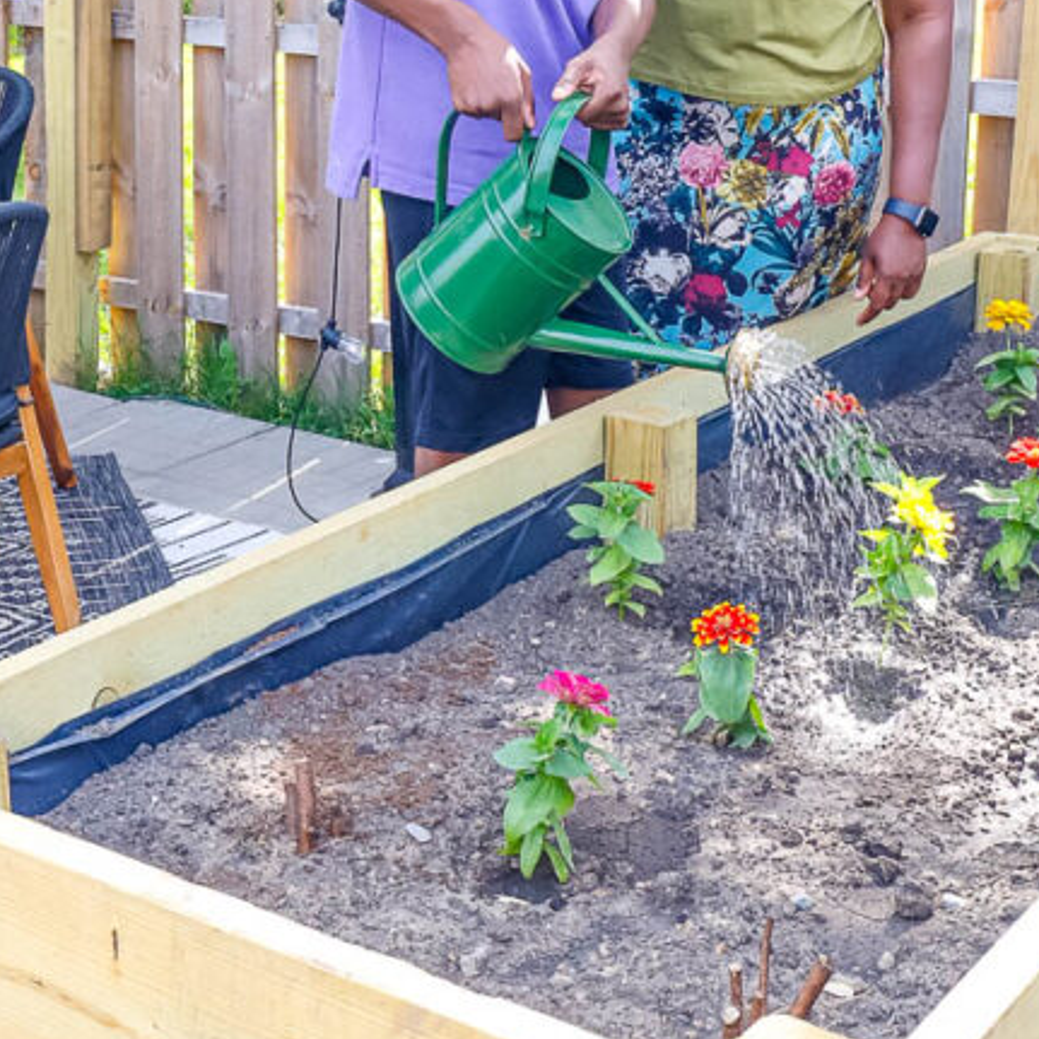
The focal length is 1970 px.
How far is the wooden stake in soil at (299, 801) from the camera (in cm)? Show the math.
Endpoints: (300, 759), (303, 855)
True size ~ 7.9 cm
Size in pixels = sqrt((303 - 300)**2 + (855 - 759)**2) = 96 px
Depth = focal length * true size / size in pixels = 1970 * 7.9 / 96 = 162.1 cm
